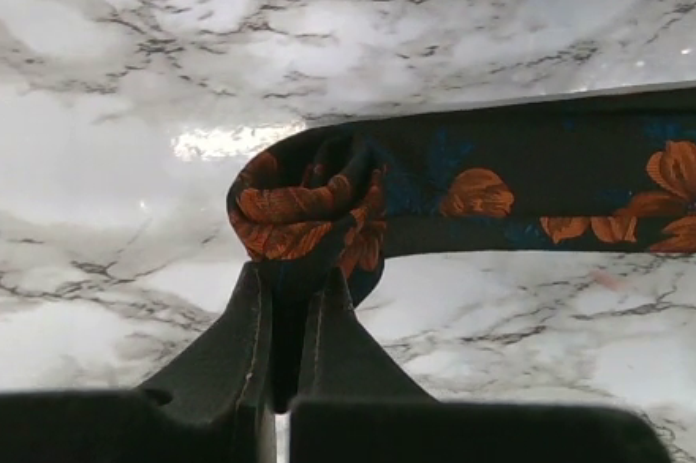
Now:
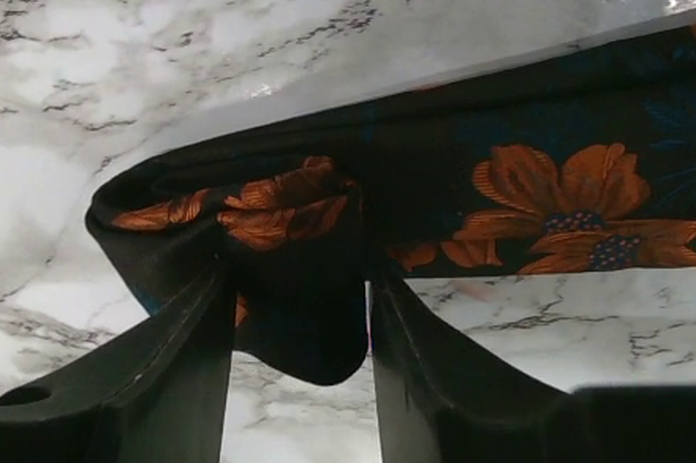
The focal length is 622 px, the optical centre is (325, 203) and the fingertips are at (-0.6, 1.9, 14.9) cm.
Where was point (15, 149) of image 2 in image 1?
[216, 130]
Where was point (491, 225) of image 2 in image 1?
[648, 205]
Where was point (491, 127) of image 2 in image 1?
[668, 127]
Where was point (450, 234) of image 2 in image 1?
[613, 210]
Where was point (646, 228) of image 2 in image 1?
out of view
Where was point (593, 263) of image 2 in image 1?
out of view
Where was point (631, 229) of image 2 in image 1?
out of view
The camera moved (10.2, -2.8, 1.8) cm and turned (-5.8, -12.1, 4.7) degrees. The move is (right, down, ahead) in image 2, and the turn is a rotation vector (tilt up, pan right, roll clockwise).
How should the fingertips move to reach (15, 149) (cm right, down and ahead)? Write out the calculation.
In image 1: (216, 130)
Lens distortion: small
With the camera's turn undone = (216, 130) rotated by (5.8, 12.1, -4.7) degrees = (340, 71)
Shift in x = 340 - 15 = 325 px
Pixels from centre = 340 - 325 = 15 px
Depth = (focal length * move right - pixels from centre * move ahead) / shift = (622 * 10.2 - 15 * 1.8) / 325 = (6344.4 - 27) / 325 = 6317.4 / 325 = 19.4 cm
Right of the camera = (x - centre x) * depth / focal length = (15 - 325) * 19.4 / 622 = -9.7 cm
Down from the camera = (y - centre y) * depth / focal length = (149 - 203) * 19.4 / 622 = -1.7 cm
Offset = (right, down, depth) - fingertips = (-9.7, -1.7, 19.4) - (-0.6, 1.9, 14.9) = (-9.1, -3.6, 4.5) cm
Is that point where the fingertips would close? no
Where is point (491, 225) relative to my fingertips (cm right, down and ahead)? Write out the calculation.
In image 1: (648, 205)
Lens distortion: small
With the camera's turn undone = (648, 205) rotated by (5.8, 12.1, -4.7) degrees = (838, 100)
Shift in x = 838 - 491 = 347 px
Pixels from centre = 838 - 325 = 513 px
Depth = (focal length * move right - pixels from centre * move ahead) / shift = (622 * 10.2 - 513 * 1.8) / 347 = (6344.4 - 923.4) / 347 = 5421 / 347 = 15.6 cm
Right of the camera = (x - centre x) * depth / focal length = (491 - 325) * 15.6 / 622 = 4.2 cm
Down from the camera = (y - centre y) * depth / focal length = (225 - 203) * 15.6 / 622 = 0.6 cm
Offset = (right, down, depth) - fingertips = (4.2, 0.6, 15.6) - (-0.6, 1.9, 14.9) = (4.8, -1.3, 0.7) cm
Is that point where the fingertips would close? maybe
